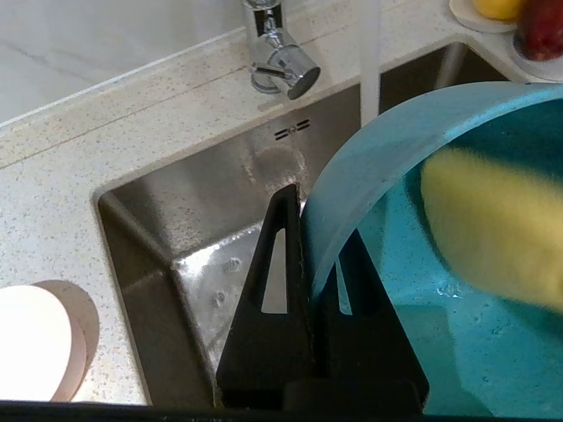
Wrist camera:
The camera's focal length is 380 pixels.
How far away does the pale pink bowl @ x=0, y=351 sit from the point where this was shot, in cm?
about 35.8 cm

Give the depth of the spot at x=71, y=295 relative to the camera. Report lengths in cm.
about 37.8 cm

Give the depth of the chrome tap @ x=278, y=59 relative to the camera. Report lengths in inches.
about 17.1 in

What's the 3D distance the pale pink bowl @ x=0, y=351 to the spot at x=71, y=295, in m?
about 0.082 m

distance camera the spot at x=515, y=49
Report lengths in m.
about 0.462 m

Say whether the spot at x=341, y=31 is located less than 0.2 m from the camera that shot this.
no

